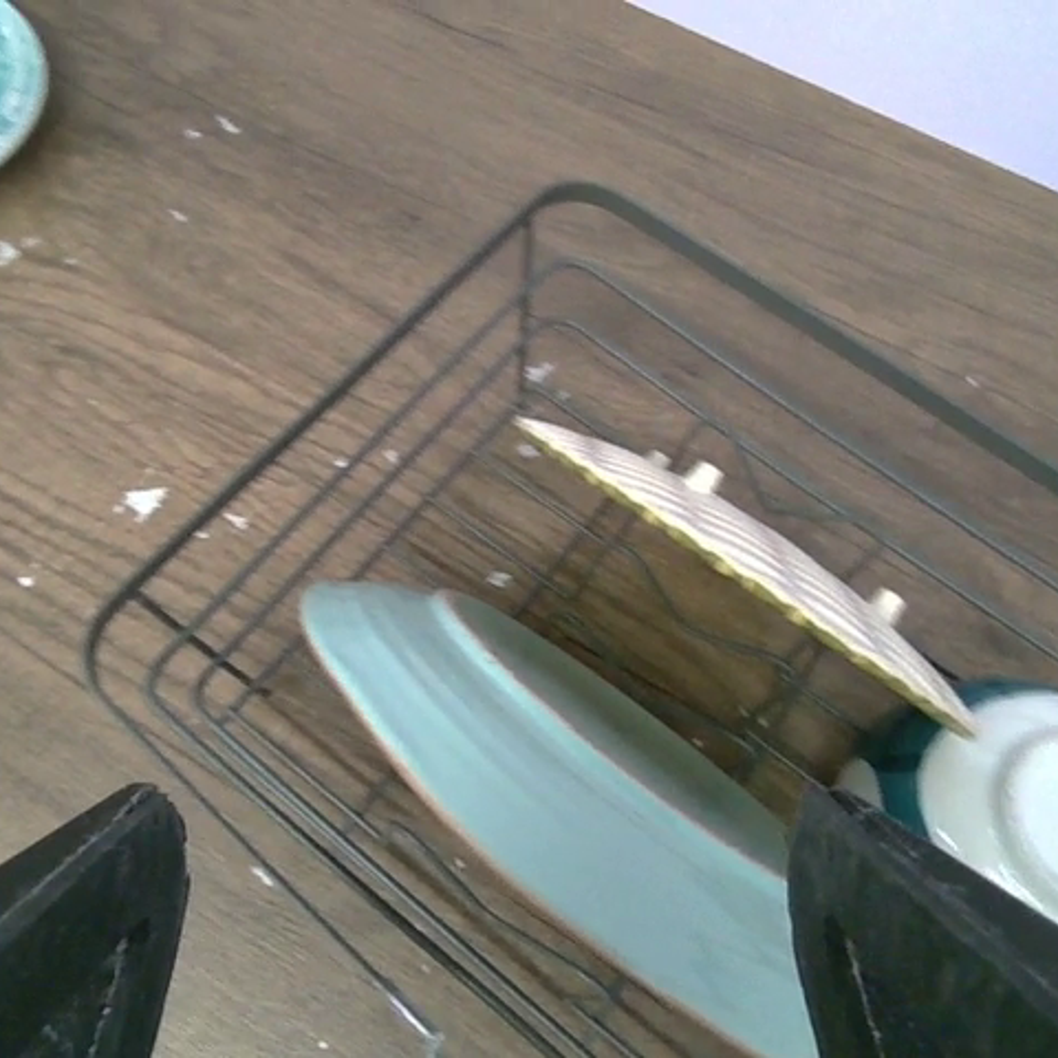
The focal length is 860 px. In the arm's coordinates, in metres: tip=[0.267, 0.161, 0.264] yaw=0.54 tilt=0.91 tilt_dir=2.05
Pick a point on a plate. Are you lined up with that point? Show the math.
Plate: at (569, 787)
Where the gripper would land if lowered vertically: (431, 927)
Offset right in the image ≈ 0.024 m
Offset up in the image ≈ 0.022 m
Image right, in the arm's axes = (cos(yaw), sin(yaw)) = (cos(0.54), sin(0.54)) = (0.858, 0.514)
Image up, in the arm's axes = (-sin(yaw), cos(yaw)) = (-0.514, 0.858)
Move = offset right · image right + offset up · image up = 0.024 · (0.858, 0.514) + 0.022 · (-0.514, 0.858) = (0.009, 0.031) m
Goal = tip + move = (0.267, 0.161) + (0.009, 0.031) = (0.276, 0.192) m
Distance to move = √(0.009² + 0.031²) = 0.032 m
Lined up (within 0.02 m)? 0.032 ≥ 0.02, so no
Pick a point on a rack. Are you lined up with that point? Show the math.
Rack: at (598, 320)
Where the gripper would land if lowered vertically: (431, 927)
Offset right in the image ≈ 0.075 m
Offset up in the image ≈ 0.285 m
Image right, in the arm's axes = (cos(yaw), sin(yaw)) = (cos(0.54), sin(0.54)) = (0.858, 0.514)
Image up, in the arm's axes = (-sin(yaw), cos(yaw)) = (-0.514, 0.858)
Move = offset right · image right + offset up · image up = 0.075 · (0.858, 0.514) + 0.285 · (-0.514, 0.858) = (-0.082, 0.283) m
Goal = tip + move = (0.267, 0.161) + (-0.082, 0.283) = (0.185, 0.444) m
Distance to move = √((-0.082)² + 0.283²) = 0.295 m
Lined up (within 0.02 m)? 0.295 ≥ 0.02, so no
